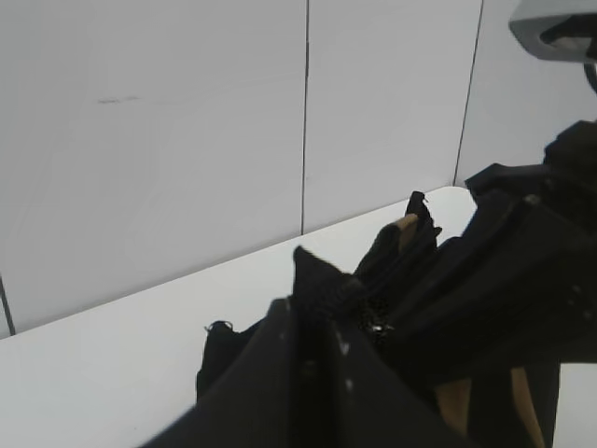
<question>How far away does the point at (435, 52) sit from the point where this was shot?</question>
<answer>Roughly 76 centimeters.</answer>
<question>Distance of the point at (177, 355) from the lens?</question>
<answer>Roughly 45 centimeters.</answer>
<question>Tell me how far into the scene the point at (85, 36) sits, measured from the camera.</question>
<answer>Roughly 44 centimeters.</answer>
<question>Where along the depth axis is the point at (22, 234), counting from the camera?</question>
<answer>Roughly 47 centimeters.</answer>
<question>The point at (81, 195) — depth?</question>
<answer>Roughly 49 centimeters.</answer>
<question>Checking: how far is the point at (114, 82) from the point at (435, 52)?</question>
<answer>Roughly 52 centimeters.</answer>
